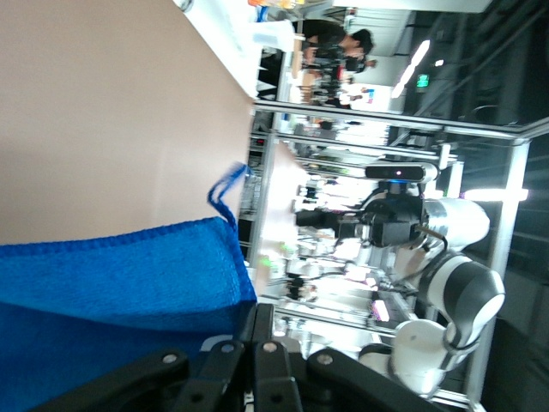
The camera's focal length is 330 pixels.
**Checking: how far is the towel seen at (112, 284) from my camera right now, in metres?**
Close to 0.165 metres.

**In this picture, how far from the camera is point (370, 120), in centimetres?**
Close to 139.6 centimetres.

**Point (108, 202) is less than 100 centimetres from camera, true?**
yes

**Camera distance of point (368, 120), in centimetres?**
Point (368, 120) sits about 139.9 centimetres away.

